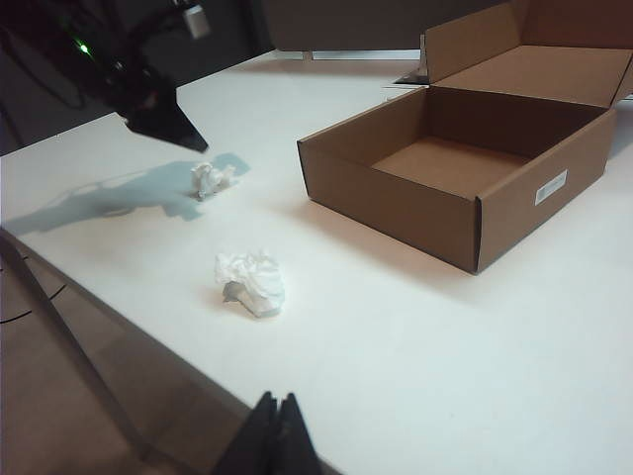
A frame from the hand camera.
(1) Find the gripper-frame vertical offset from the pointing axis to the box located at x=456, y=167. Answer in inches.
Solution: Down: 3.9 in.
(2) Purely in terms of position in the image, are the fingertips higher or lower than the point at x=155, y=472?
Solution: Higher.
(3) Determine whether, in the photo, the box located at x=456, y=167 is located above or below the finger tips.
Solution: Above.
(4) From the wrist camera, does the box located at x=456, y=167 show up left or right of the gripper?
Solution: Right.
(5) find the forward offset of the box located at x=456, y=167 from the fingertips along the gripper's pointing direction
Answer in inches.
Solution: Approximately 14.6 in.
